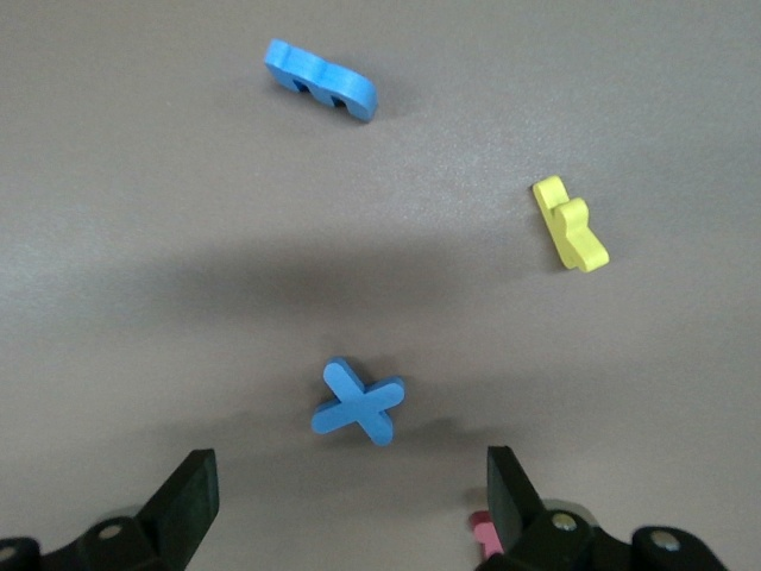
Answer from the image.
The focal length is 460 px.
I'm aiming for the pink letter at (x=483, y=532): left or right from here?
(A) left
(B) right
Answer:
B
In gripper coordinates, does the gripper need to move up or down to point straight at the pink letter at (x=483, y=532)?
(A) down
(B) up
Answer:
A
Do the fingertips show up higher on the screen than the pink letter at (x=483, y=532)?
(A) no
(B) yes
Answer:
B
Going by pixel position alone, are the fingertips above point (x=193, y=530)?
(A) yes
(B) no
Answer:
A
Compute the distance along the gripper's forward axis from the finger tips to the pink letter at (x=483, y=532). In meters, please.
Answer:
0.011 m.
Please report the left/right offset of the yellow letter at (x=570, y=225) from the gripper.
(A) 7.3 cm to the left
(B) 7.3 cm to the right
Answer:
B
